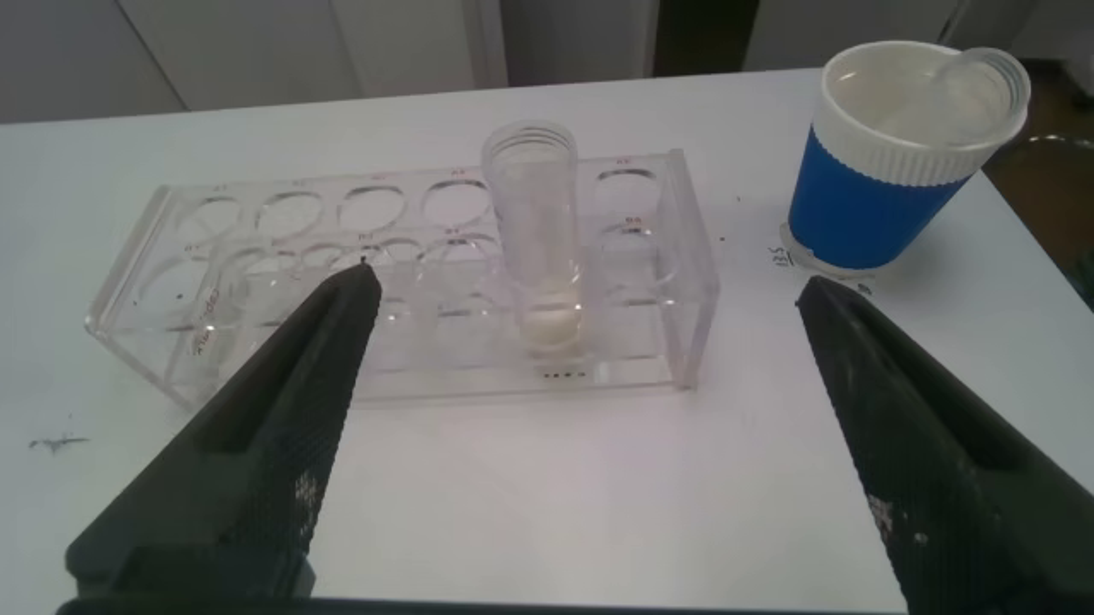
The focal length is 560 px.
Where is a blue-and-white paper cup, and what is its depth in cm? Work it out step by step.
Position in the image: (882, 173)
Edge pixels: (881, 265), (935, 47)
Span in the image = √((935 − 881)² + (265 − 47)²) = 225 px
Actual span ≈ 9.8 cm
Depth = focal length × actual span / span in the image = 560 × 9.8 / 225 = 24.4 cm
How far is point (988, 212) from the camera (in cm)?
30.4
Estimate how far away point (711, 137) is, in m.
0.351
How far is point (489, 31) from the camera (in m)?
0.822
